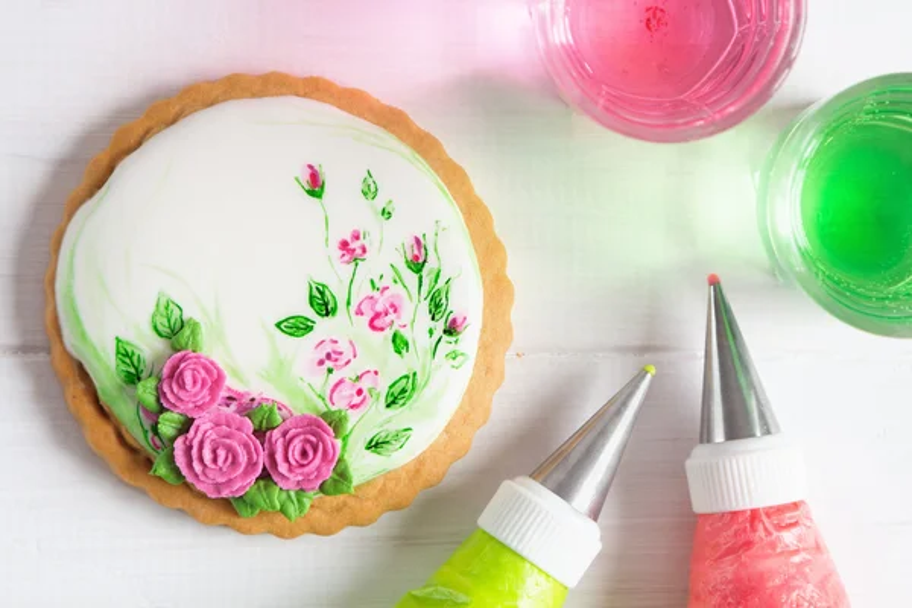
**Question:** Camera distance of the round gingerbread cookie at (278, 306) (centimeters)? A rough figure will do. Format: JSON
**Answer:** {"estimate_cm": 32}

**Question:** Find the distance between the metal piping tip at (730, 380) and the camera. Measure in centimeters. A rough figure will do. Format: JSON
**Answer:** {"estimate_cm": 33}

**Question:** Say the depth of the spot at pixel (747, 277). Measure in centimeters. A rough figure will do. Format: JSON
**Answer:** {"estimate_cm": 35}

